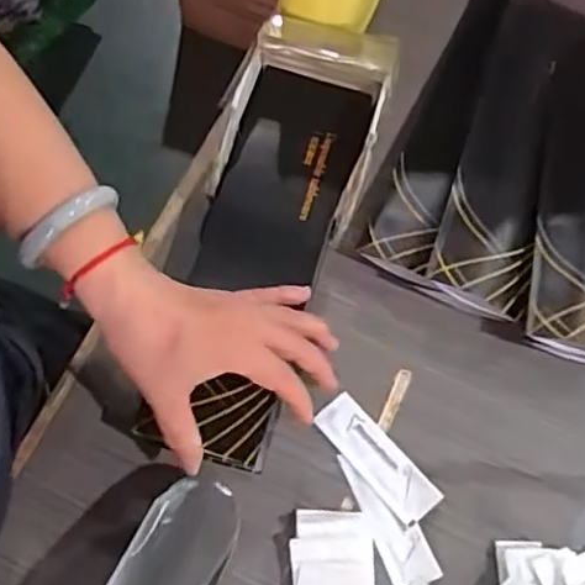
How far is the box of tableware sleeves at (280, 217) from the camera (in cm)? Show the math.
Opposite edges: (327, 27), (204, 456)
Physical size ≈ 30.8 cm
Size in pixels = sqrt((327 - 204)^2 + (456 - 27)^2) = 446 px
Focal length ≈ 720 px
Distance from the camera = focal length * physical size / size in pixels = 720 * 30.8 / 446 = 49.7 cm
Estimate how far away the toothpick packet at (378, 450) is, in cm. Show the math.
Opposite edges: (325, 405), (428, 513)
Physical size ≈ 9.7 cm
Size in pixels = sqrt((428 - 325)^2 + (513 - 405)^2) = 149 px
Distance from the camera = focal length * physical size / size in pixels = 720 * 9.7 / 149 = 46.9 cm
